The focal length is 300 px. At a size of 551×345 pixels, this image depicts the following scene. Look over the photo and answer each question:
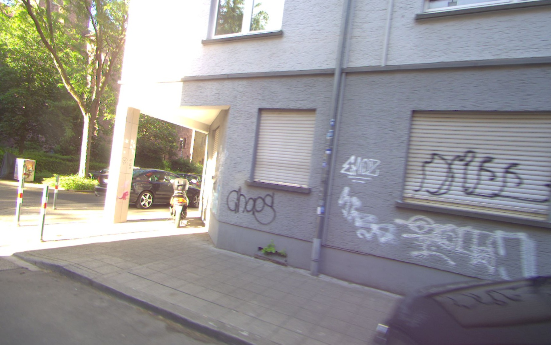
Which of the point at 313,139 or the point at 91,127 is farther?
the point at 91,127

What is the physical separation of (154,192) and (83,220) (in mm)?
3412

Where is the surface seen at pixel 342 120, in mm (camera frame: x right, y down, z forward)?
(1111, -819, 5037)

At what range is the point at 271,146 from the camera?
18.9 feet

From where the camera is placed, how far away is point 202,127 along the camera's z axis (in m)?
10.1

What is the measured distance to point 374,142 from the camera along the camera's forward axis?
484 cm

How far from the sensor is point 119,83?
7721 millimetres

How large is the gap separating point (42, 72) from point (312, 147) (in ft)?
74.4

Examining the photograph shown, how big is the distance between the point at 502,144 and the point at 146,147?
29.6 meters

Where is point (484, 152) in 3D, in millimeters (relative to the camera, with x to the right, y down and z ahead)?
(2948, -267, 4283)

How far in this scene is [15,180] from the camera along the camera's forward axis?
15498 mm

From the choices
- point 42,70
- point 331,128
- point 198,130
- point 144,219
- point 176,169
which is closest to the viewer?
point 331,128

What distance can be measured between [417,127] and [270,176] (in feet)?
8.56

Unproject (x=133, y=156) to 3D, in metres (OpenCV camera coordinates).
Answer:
(-3.64, -0.39, 7.82)

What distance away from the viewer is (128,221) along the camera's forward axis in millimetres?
8041

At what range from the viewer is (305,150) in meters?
5.47

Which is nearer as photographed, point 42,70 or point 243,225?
point 243,225

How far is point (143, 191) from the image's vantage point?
1069 centimetres

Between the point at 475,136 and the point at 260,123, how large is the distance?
139 inches

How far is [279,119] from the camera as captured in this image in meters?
5.74

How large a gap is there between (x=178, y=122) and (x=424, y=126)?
692cm

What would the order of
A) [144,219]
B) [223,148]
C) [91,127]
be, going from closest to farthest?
[223,148] < [144,219] < [91,127]

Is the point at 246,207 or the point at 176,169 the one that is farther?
the point at 176,169
